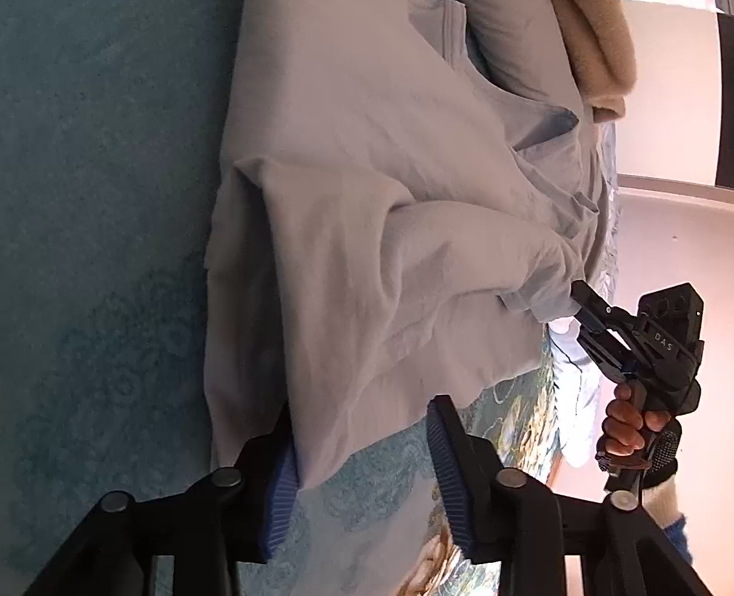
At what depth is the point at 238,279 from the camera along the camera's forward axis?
0.129 metres

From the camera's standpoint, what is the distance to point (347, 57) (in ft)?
0.451

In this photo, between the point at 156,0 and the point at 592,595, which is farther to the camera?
the point at 156,0

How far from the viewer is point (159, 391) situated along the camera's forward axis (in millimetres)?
124

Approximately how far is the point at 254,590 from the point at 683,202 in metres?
3.264

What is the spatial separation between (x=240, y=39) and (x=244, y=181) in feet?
0.193

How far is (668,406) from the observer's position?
0.264 meters

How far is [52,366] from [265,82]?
0.118m

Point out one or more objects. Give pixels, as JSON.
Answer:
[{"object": "teal bedspread", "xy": [16, 177]}]

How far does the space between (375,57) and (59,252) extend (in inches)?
5.73

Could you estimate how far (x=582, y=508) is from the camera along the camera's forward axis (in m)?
0.072

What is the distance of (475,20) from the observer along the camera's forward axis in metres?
0.229

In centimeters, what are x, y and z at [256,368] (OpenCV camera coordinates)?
(-4.0, 2.5, 13.5)

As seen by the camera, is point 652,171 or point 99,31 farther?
point 652,171

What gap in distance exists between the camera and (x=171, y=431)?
0.422 ft

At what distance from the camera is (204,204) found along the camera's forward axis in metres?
0.128

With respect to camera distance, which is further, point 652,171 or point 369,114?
point 652,171

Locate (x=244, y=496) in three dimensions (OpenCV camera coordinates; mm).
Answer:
(-29, 47, 79)
